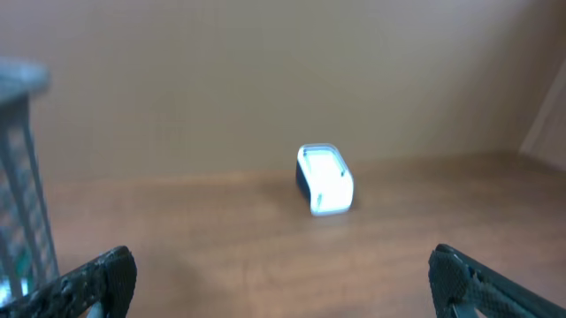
Operator: Hey, quick question: would the scanner located at 325,179 be narrow enough for the gripper if the fingers open to 5 cm? Yes or no?
Robot: no
Operator: Looking at the basket located at 21,177, would the scanner located at 325,179 have to come closer to the camera or go farther from it to end up there?
Robot: closer
Operator: The basket located at 21,177 is fixed in place; which horizontal direction should the scanner located at 325,179 be shifted to reach it?
Robot: left
